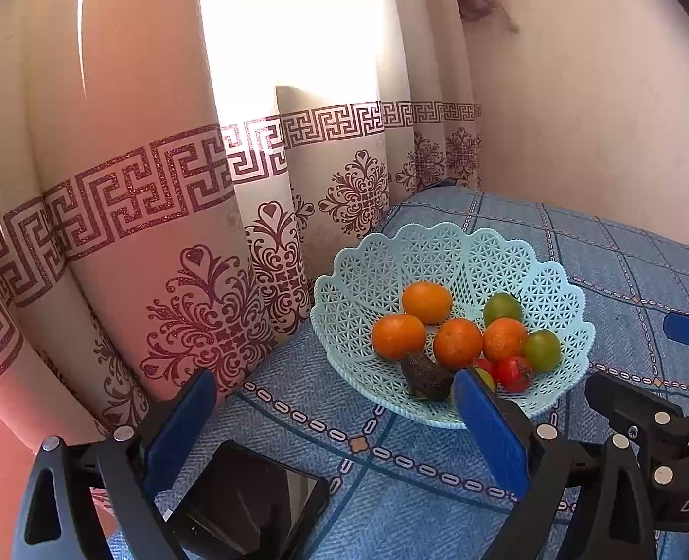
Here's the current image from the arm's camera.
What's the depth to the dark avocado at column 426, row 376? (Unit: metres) It's roughly 0.175 m from the lens.
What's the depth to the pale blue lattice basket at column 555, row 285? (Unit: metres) It's roughly 0.214 m from the lens.
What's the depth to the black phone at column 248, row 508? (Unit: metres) It's roughly 0.131 m from the lens.
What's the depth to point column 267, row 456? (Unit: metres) It's roughly 0.168 m from the lens.
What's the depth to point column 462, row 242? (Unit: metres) It's roughly 0.286 m from the lens.
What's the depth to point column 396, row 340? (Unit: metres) It's roughly 0.211 m from the lens.
